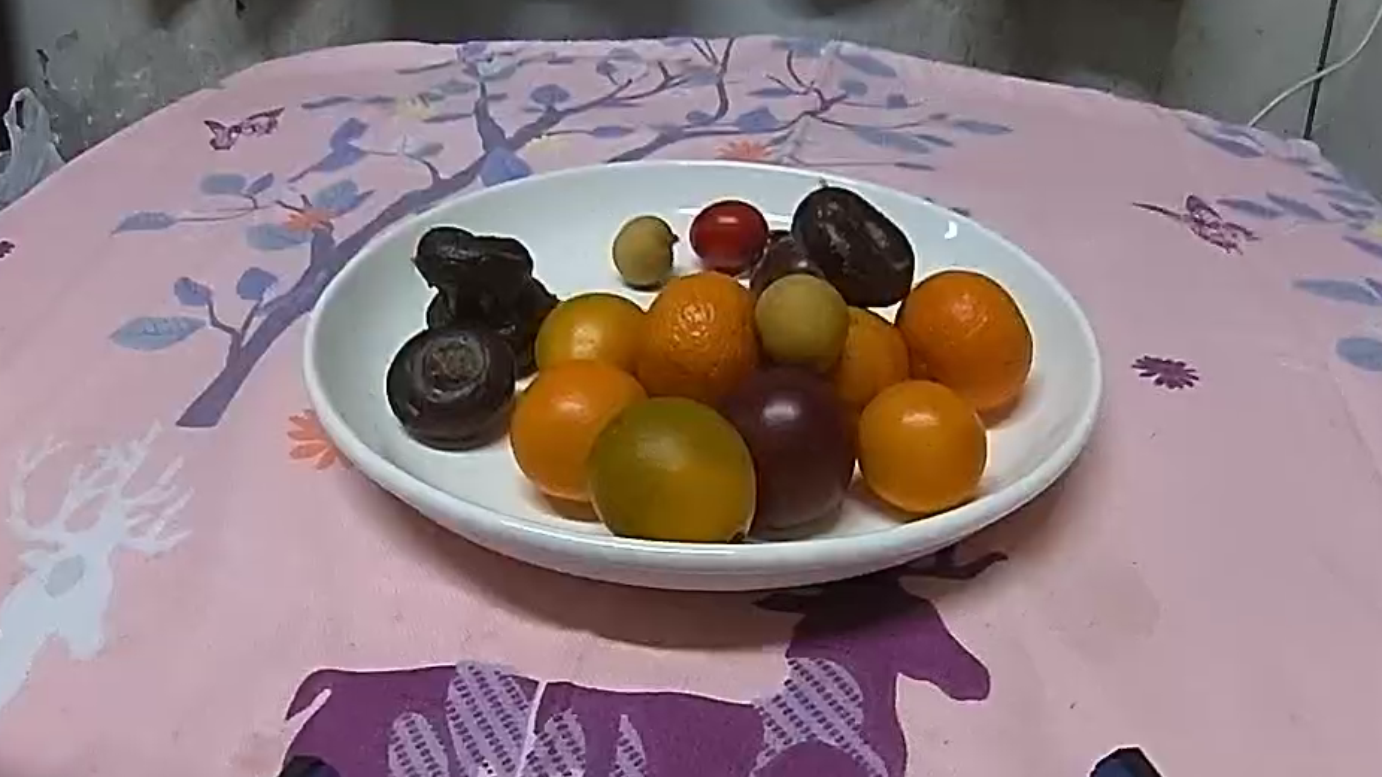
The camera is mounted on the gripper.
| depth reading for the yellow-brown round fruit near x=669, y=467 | 20.0 centimetres. |
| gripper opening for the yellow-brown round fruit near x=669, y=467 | 3.7 centimetres. |
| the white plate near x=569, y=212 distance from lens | 37.2 centimetres. |
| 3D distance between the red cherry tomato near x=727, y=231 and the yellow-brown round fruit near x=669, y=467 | 17.9 centimetres. |
